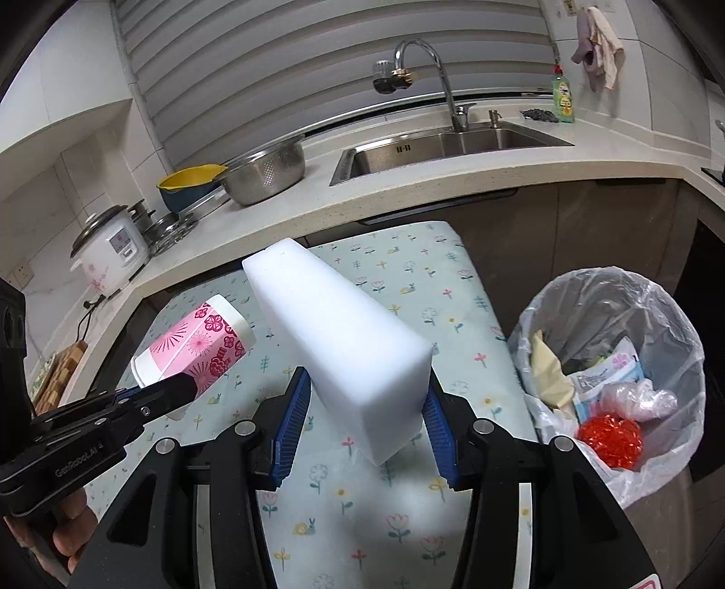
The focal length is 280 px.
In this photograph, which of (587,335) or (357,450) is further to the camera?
(587,335)

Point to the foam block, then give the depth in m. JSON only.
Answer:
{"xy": [345, 335], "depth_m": 0.090}

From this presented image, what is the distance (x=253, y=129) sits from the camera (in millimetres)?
848

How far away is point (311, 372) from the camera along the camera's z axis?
0.108 m

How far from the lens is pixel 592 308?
0.277 metres

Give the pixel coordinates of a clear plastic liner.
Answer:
(635, 295)

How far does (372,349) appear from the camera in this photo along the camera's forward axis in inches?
3.31

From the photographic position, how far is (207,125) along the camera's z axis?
80.7cm

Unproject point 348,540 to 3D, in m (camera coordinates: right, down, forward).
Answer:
(-0.012, 0.169, 0.150)

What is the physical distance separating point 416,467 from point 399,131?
3.177ft

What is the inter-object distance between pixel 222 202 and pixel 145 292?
0.423m

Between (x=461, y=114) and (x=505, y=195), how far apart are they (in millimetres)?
485

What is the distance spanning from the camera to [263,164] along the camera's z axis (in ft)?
1.878

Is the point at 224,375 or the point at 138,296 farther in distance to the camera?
the point at 138,296

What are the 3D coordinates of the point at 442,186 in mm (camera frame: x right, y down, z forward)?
(128, -194, 423)

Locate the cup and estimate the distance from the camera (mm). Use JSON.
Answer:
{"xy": [200, 345], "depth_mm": 155}

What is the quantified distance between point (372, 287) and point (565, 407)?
263mm

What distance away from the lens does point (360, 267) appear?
0.401 meters

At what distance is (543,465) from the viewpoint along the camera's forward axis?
5.9 cm
